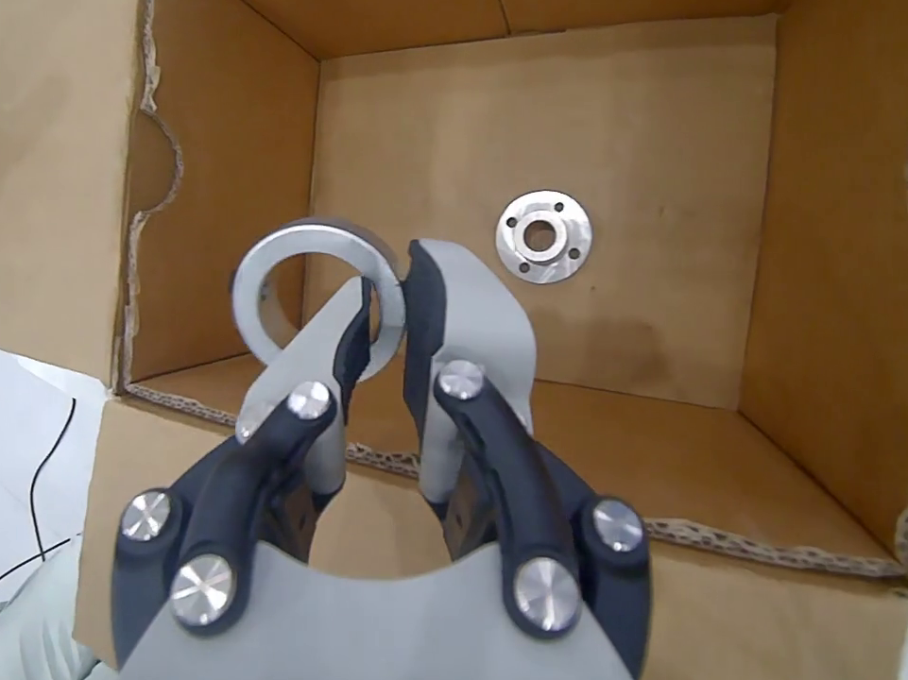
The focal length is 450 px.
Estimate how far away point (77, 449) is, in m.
1.424
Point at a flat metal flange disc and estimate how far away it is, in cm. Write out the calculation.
Location: (541, 238)
Edges: (495, 237), (593, 237)
Span in pixels = 593 - 495 = 98 px
Physical span ≈ 5.9 cm
Distance from the camera = focal length * physical span / span in pixels = 450 * 5.9 / 98 = 27.1 cm
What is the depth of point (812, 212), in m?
0.181
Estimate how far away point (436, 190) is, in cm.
31.2
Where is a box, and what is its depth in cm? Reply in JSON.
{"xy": [844, 178], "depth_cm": 15.7}
